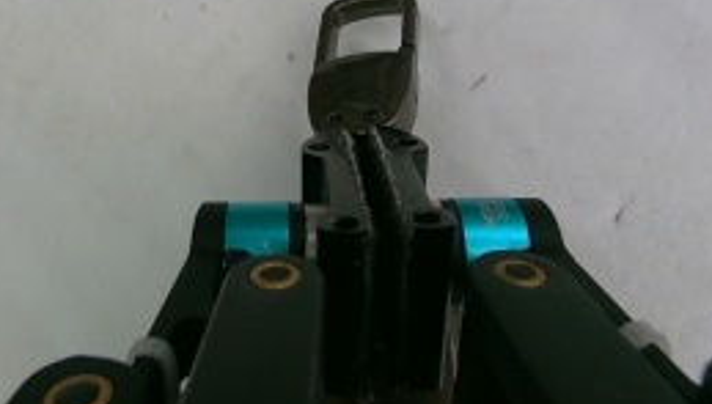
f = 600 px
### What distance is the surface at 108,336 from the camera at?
5.4 inches

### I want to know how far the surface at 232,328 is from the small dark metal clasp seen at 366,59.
2.7 inches

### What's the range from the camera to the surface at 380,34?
5.7 inches

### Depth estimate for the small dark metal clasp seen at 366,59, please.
4.6 inches

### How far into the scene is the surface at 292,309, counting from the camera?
2.6 inches

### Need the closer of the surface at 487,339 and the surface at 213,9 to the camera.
the surface at 487,339

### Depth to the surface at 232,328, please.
2.5 inches

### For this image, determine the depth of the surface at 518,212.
3.5 inches

